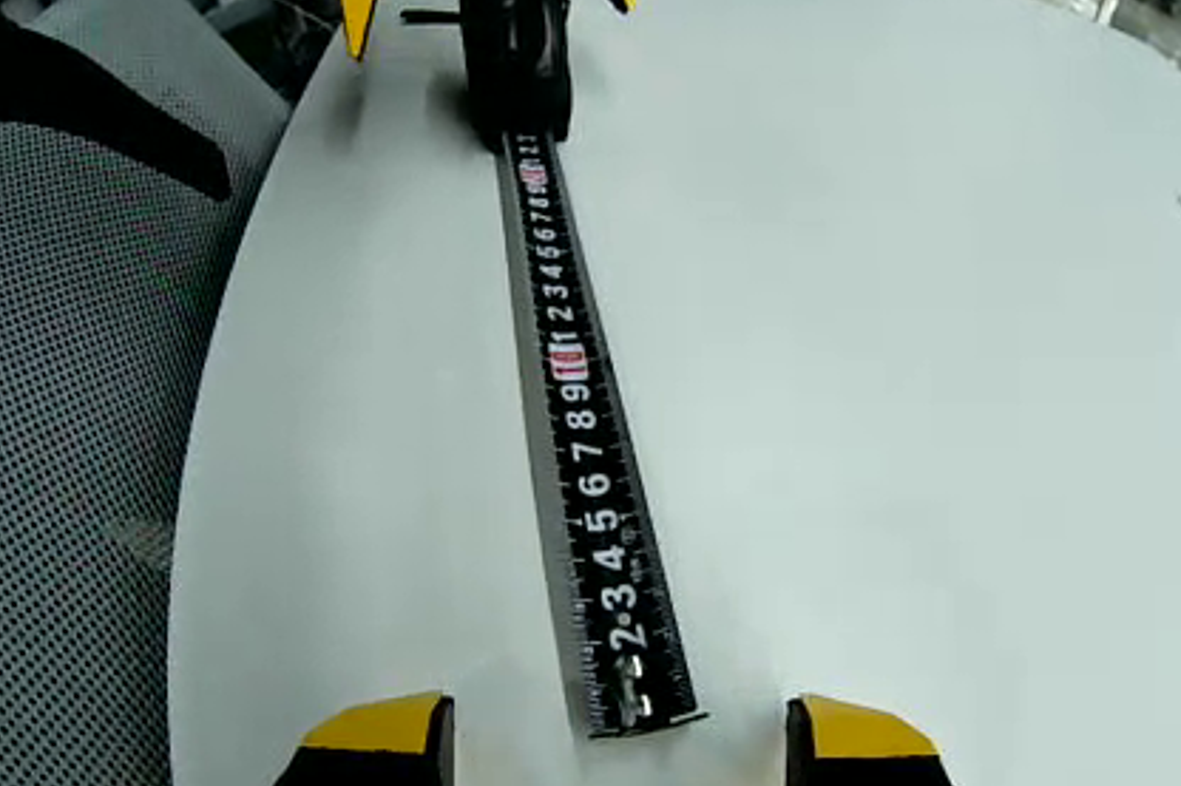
### To grasp the tape measure, what opening width is needed?
Approximately 2.6 centimeters.

